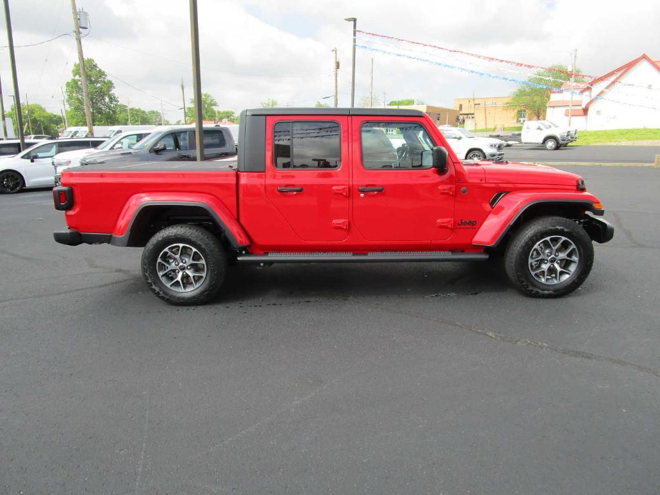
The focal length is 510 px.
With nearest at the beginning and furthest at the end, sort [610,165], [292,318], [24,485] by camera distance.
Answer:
[24,485], [292,318], [610,165]

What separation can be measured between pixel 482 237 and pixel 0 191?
50.9ft

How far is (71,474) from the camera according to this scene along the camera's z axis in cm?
260

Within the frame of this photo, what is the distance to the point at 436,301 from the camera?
201 inches

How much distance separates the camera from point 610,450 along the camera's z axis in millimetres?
2734

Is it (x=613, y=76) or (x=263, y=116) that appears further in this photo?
(x=613, y=76)

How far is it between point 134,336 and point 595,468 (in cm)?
349

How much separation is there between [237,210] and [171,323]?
122 cm

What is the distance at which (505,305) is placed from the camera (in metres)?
4.95

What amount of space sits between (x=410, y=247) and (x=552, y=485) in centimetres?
286

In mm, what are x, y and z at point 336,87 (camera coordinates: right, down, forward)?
(522, -12296, 39094)

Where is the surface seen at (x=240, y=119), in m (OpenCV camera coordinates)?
(-0.87, -1.25, 4.96)

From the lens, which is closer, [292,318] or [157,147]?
[292,318]

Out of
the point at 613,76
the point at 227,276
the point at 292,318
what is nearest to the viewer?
the point at 292,318

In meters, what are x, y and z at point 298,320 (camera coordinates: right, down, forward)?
(-0.29, 0.67, 4.66)

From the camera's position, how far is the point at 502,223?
4.91 meters

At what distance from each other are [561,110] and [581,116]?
358cm

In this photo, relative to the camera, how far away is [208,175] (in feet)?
15.9

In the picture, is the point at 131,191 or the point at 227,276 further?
the point at 227,276

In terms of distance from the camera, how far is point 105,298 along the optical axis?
530cm

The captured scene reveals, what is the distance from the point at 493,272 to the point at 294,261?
8.41 feet

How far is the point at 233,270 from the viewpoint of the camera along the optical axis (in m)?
6.36

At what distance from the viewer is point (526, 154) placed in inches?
1120
